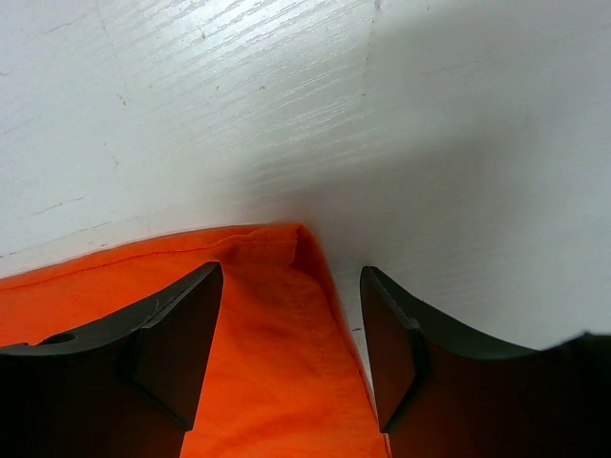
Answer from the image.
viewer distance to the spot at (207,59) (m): 0.12
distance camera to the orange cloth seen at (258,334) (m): 0.18
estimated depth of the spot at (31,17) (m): 0.13
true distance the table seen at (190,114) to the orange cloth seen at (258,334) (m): 0.10
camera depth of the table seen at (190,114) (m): 0.13
